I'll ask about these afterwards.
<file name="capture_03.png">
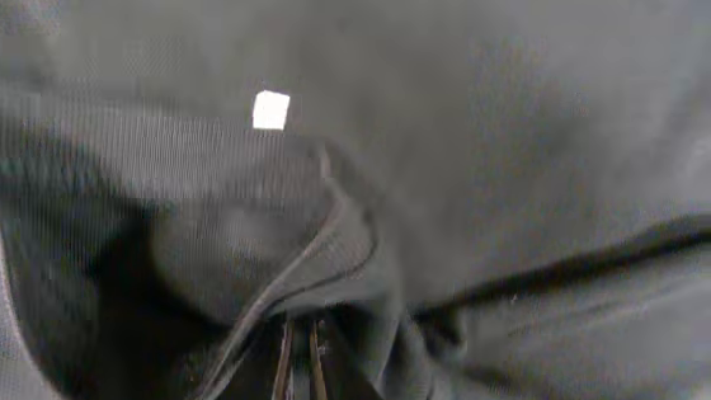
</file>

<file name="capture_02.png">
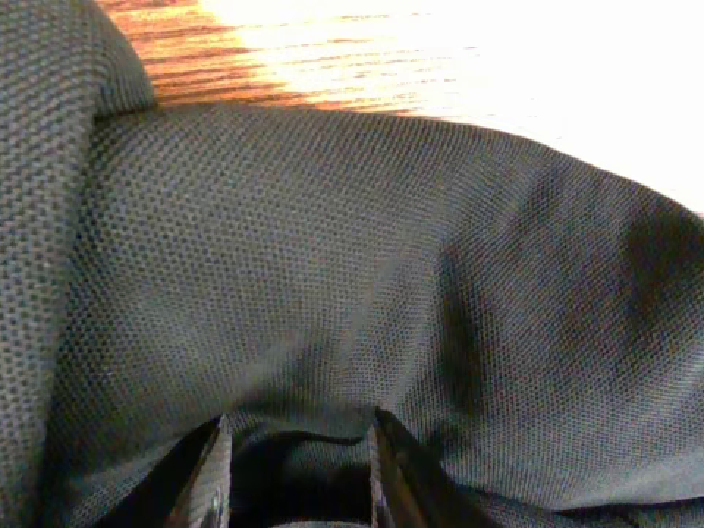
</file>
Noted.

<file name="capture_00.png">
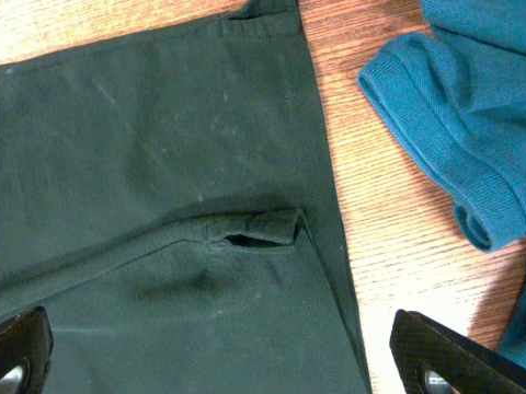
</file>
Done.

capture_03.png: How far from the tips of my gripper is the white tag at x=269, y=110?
around 5.7 centimetres

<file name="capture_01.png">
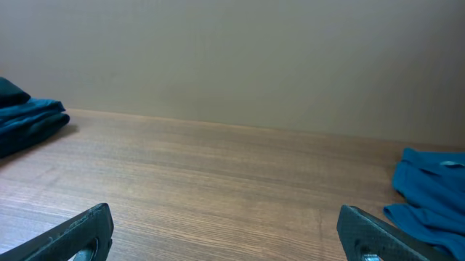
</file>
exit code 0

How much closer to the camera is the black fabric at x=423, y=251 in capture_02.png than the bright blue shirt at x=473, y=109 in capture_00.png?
8.7 centimetres

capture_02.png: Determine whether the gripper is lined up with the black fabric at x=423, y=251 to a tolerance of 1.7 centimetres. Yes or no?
no

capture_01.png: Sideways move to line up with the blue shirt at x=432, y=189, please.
right 32.0 centimetres

